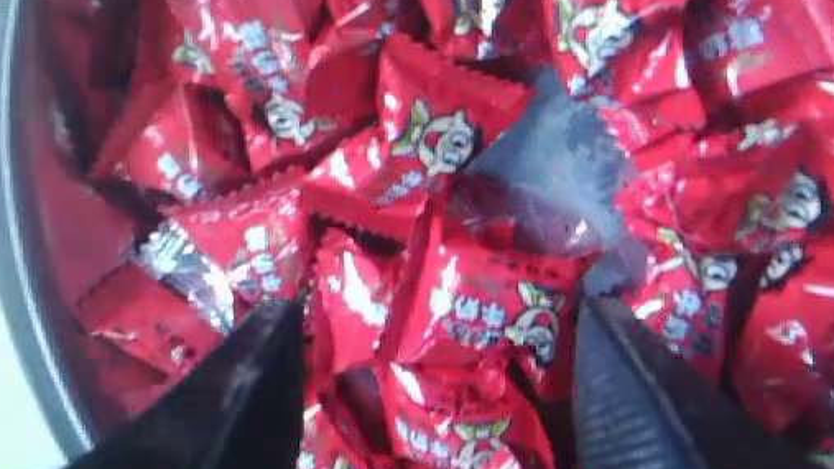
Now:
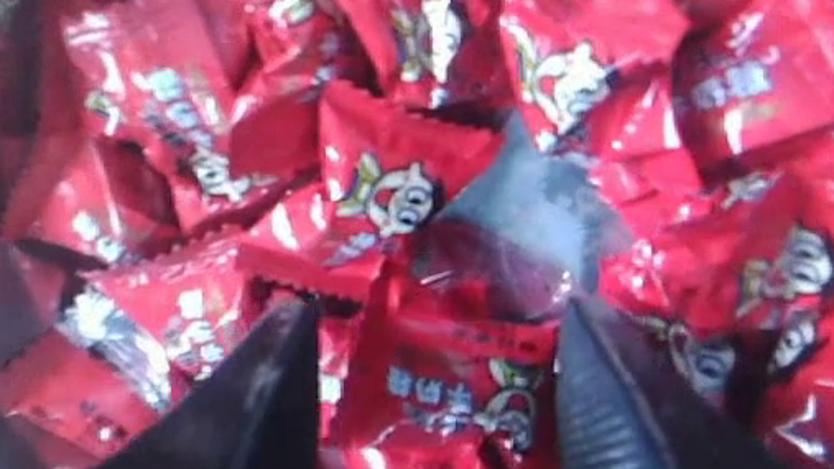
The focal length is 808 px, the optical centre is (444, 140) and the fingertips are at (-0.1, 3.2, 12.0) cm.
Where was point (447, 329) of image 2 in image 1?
[483, 258]
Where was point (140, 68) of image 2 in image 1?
[232, 20]
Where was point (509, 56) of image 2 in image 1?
[547, 11]
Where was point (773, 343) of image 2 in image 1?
[767, 260]
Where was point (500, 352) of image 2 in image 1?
[528, 278]
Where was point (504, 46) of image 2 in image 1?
[543, 3]
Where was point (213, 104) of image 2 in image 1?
[291, 53]
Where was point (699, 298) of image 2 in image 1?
[708, 220]
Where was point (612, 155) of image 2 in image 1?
[631, 98]
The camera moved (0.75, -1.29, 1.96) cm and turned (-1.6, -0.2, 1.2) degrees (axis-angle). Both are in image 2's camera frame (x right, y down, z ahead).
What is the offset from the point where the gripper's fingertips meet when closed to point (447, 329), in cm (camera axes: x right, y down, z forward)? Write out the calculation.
In image 1: (483, 258)
Lens distortion: small
Without the rotation = (483, 258) rotated by (1.6, 0.2, -1.2) degrees = (488, 234)
Shift in y = 234 - 329 = -95 px
Pixels from centre = 234 - 140 = 94 px
Depth = (focal length * move down - pixels from centre * move ahead) / shift = (808 * (-1.29) - 94 * 1.96) / (-95) = (-1042.32 - 184.24) / (-95) = -1226.56 / (-95) = 12.9 cm
Right of the camera = (x - centre x) * depth / focal length = (447 - 444) * 12.9 / 808 = 0.0 cm
Down from the camera = (y - centre y) * depth / focal length = (329 - 140) * 12.9 / 808 = 3.0 cm
Offset = (right, down, depth) - fingertips = (0.0, 3.0, 12.9) - (-0.1, 3.2, 12.0) = (0.1, -0.2, 0.9) cm
Between the fingers? maybe
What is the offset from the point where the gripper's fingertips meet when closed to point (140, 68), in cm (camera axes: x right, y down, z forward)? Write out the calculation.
In image 1: (232, 20)
Lens distortion: small
Without the rotation = (232, 20) rotated by (1.6, 0.2, -1.2) degrees = (231, 1)
Shift in x = 231 - 140 = 91 px
Pixels from centre = 231 - 444 = -213 px
Depth = (focal length * move right - pixels from centre * move ahead) / shift = (808 * 0.75 - (-213) * 1.96) / 91 = (606 - (-417.48)) / 91 = 1023.48 / 91 = 11.2 cm
Right of the camera = (x - centre x) * depth / focal length = (140 - 444) * 11.2 / 808 = -4.2 cm
Down from the camera = (y - centre y) * depth / focal length = (68 - 140) * 11.2 / 808 = -1.0 cm
Offset = (right, down, depth) - fingertips = (-4.2, -1.0, 11.2) - (-0.1, 3.2, 12.0) = (-4.1, -4.2, -0.8) cm
Between the fingers? no
